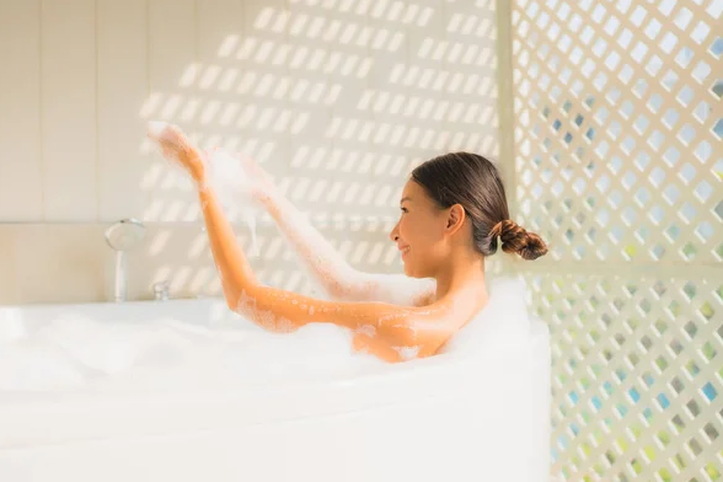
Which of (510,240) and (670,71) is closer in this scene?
(510,240)

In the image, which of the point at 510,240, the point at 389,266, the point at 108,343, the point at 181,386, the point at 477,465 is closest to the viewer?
the point at 181,386

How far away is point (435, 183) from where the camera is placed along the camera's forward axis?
4.88ft

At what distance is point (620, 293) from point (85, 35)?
2.12m

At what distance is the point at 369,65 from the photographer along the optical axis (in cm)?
280

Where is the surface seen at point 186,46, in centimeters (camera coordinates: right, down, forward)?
(-64, -71, 246)

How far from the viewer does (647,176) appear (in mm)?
2420

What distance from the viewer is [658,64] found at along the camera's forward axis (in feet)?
7.91

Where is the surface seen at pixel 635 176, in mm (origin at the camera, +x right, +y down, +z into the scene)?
(1015, -240, 2502)

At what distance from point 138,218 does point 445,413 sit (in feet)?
5.36

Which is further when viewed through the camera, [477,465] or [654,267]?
[654,267]

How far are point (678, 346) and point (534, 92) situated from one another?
5.54 feet

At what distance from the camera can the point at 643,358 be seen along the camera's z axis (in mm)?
2381

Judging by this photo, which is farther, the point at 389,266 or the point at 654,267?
the point at 389,266

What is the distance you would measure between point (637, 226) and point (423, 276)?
127cm

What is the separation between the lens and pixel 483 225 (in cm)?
147

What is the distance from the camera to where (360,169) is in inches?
109

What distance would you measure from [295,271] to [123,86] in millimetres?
908

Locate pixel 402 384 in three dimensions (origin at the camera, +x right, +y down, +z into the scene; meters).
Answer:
(0.06, 0.22, 1.02)

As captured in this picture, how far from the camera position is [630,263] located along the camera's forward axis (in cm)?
240

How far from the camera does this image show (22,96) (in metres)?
2.22

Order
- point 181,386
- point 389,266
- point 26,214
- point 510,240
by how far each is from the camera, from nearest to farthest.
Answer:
point 181,386
point 510,240
point 26,214
point 389,266

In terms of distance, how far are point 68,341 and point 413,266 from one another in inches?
37.3
